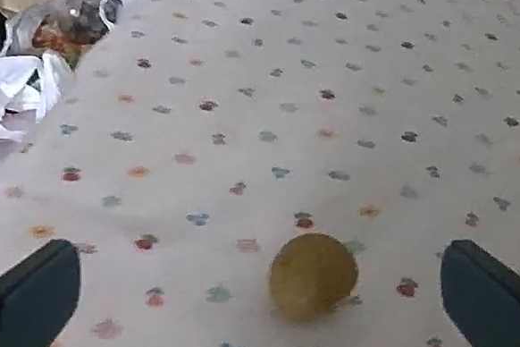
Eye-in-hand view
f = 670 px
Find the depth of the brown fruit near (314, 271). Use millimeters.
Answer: 192
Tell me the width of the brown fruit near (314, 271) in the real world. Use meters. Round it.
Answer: 0.03
